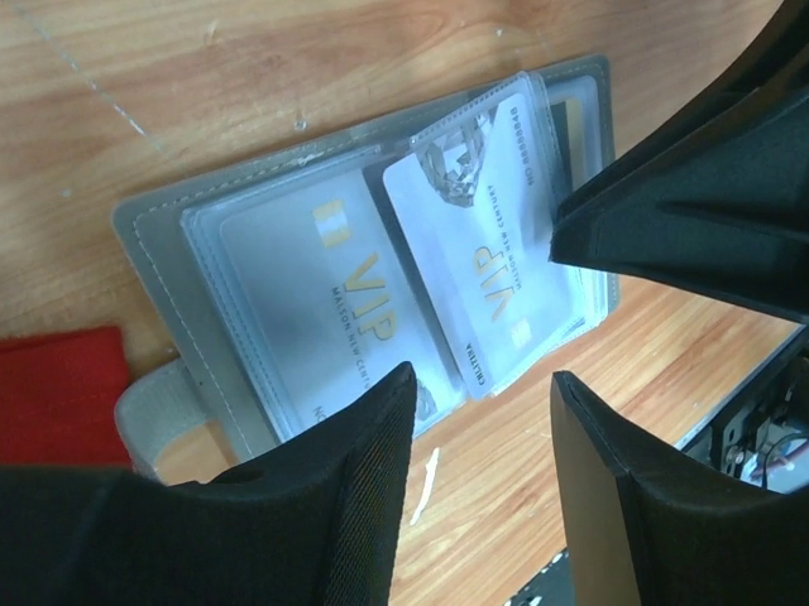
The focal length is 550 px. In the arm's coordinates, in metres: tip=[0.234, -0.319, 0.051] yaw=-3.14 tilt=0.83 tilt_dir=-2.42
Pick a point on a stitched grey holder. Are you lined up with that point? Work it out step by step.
Stitched grey holder: at (147, 215)
Where the gripper would land if lowered vertically: (420, 338)
Gap right in the picture ≈ -0.067 m
Gap up in the picture ≈ 0.046 m
Picture right, in the arm's axes = (cos(yaw), sin(yaw)) = (cos(-3.14), sin(-3.14)) = (-1.000, -0.002)
Picture up, in the arm's axes = (-sin(yaw), cos(yaw)) = (0.002, -1.000)
Move = gap right * picture right + gap up * picture up = -0.067 * (-1.000, -0.002) + 0.046 * (0.002, -1.000) = (0.067, -0.046) m
New position = tip + move = (0.234, -0.319) + (0.067, -0.046) = (0.301, -0.365) m
Length of the move = sqrt(0.067^2 + (-0.046)^2) = 0.081 m
Lined up (within 0.02 m)? 0.081 >= 0.02, so no
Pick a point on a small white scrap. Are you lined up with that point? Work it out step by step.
Small white scrap: at (434, 460)
Where the gripper would land if lowered vertically: (420, 338)
Gap right in the picture ≈ 0.013 m
Gap up in the picture ≈ -0.059 m
Picture right, in the arm's axes = (cos(yaw), sin(yaw)) = (cos(-3.14), sin(-3.14)) = (-1.000, -0.002)
Picture up, in the arm's axes = (-sin(yaw), cos(yaw)) = (0.002, -1.000)
Move = gap right * picture right + gap up * picture up = 0.013 * (-1.000, -0.002) + (-0.059) * (0.002, -1.000) = (-0.013, 0.059) m
New position = tip + move = (0.234, -0.319) + (-0.013, 0.059) = (0.221, -0.260) m
Length of the move = sqrt((-0.013)^2 + 0.059^2) = 0.060 m
Lined up (within 0.02 m)? 0.060 >= 0.02, so no
